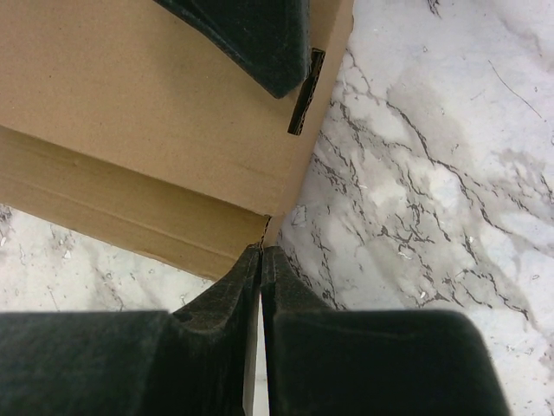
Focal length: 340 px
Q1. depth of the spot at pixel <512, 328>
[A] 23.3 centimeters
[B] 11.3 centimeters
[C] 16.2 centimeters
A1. [C] 16.2 centimeters

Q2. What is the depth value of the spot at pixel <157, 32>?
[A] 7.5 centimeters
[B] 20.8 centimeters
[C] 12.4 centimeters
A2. [C] 12.4 centimeters

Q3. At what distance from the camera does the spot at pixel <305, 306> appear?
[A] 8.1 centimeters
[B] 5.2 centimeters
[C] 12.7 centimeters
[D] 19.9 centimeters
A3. [A] 8.1 centimeters

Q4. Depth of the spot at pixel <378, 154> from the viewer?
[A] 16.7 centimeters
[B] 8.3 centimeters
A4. [A] 16.7 centimeters

